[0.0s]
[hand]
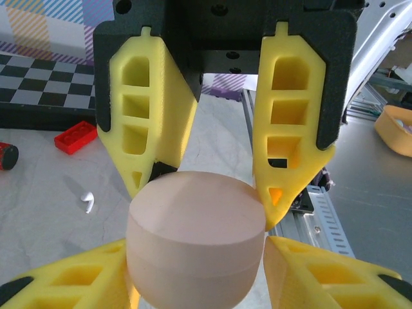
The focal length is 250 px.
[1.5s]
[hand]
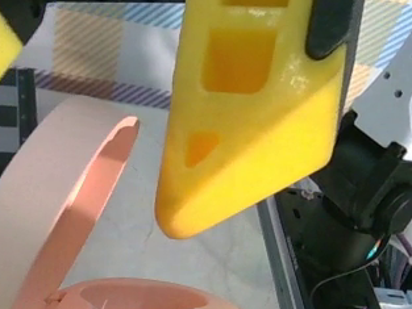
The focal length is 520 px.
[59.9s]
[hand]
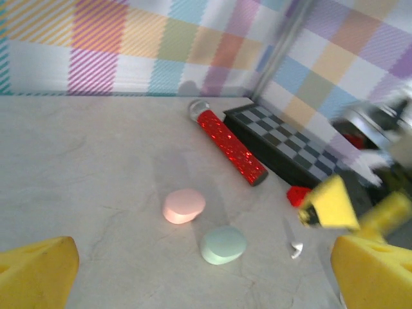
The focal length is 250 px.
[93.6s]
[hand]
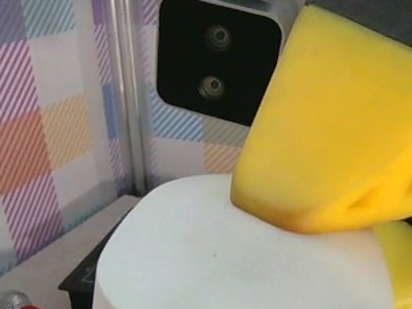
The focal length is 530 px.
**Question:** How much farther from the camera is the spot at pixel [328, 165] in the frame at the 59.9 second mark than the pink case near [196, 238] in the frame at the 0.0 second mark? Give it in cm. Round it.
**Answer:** 50

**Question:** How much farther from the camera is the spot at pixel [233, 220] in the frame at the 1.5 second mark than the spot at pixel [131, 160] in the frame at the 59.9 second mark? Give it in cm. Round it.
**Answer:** 14

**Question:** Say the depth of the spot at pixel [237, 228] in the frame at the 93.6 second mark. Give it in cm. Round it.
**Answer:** 8

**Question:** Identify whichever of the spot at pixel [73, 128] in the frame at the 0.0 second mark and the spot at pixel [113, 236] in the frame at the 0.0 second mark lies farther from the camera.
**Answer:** spot at pixel [73, 128] in the frame at the 0.0 second mark

